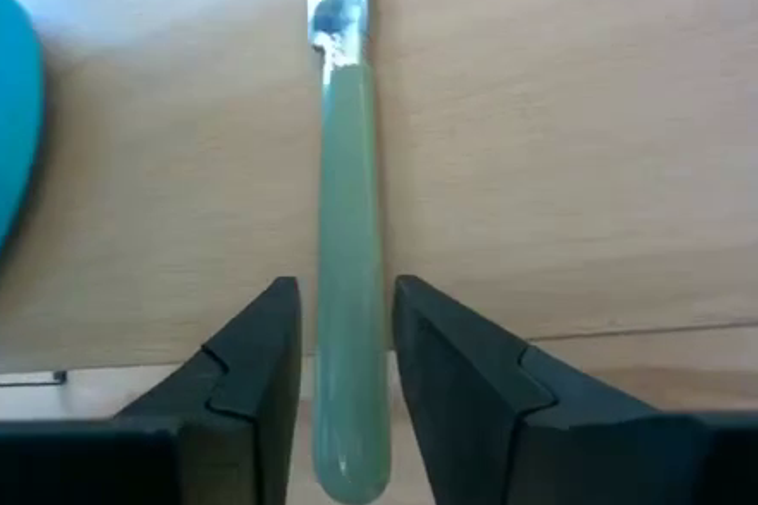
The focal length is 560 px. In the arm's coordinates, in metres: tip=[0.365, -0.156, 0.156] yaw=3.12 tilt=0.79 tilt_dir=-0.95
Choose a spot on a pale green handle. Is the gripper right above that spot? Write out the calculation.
Pale green handle: at (351, 363)
Going straight down, the gripper lands at: (377, 310)
Offset right in the image ≈ -0.006 m
Offset up in the image ≈ -0.010 m
Image right, in the arm's axes = (cos(yaw), sin(yaw)) = (cos(3.12), sin(3.12)) = (-1.000, 0.022)
Image up, in the arm's axes = (-sin(yaw), cos(yaw)) = (-0.022, -1.000)
Move = offset right × image right + offset up × image up = -0.006 × (-1.000, 0.022) + (-0.010) × (-0.022, -1.000) = (0.006, 0.010) m
Target = tip + move = (0.365, -0.156) + (0.006, 0.010) = (0.371, -0.146) m
Distance to move = √(0.006² + 0.010²) = 0.012 m
Lined up (within 0.02 m)? 0.012 < 0.02, so yes
